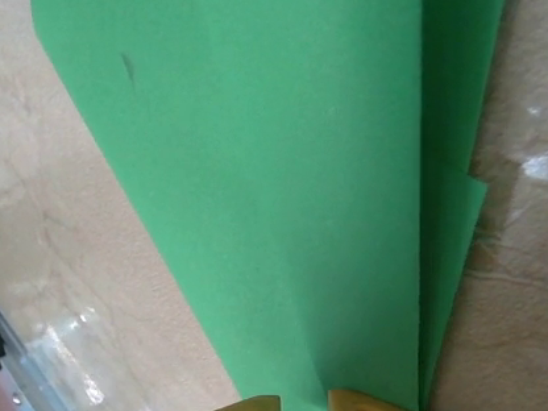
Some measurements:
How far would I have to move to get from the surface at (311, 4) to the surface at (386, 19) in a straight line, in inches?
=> 0.5 inches
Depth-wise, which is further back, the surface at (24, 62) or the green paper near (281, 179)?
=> The surface at (24, 62)
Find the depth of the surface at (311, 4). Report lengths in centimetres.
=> 6.9 centimetres
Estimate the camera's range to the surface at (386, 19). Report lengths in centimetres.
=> 6.2 centimetres
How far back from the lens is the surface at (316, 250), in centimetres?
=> 8.4 centimetres
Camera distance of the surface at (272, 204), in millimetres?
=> 89 millimetres
